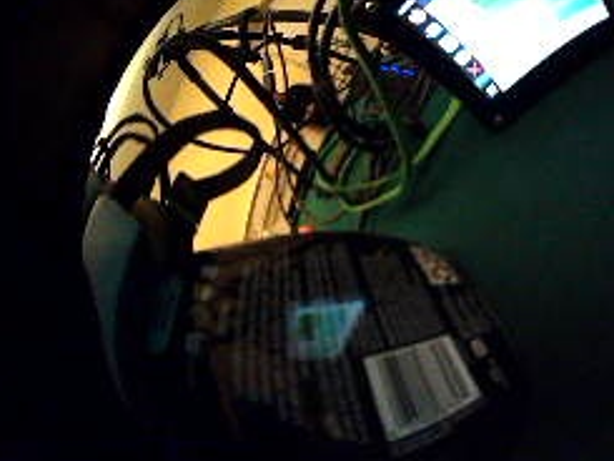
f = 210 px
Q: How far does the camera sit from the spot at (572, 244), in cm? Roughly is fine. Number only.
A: 3
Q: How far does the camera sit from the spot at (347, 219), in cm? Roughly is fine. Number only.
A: 29
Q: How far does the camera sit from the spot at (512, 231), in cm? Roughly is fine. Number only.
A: 6
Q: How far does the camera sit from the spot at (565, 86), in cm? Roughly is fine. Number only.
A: 2
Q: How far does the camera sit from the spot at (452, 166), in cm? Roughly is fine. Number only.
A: 11
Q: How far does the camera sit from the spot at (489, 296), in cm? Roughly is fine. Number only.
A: 7
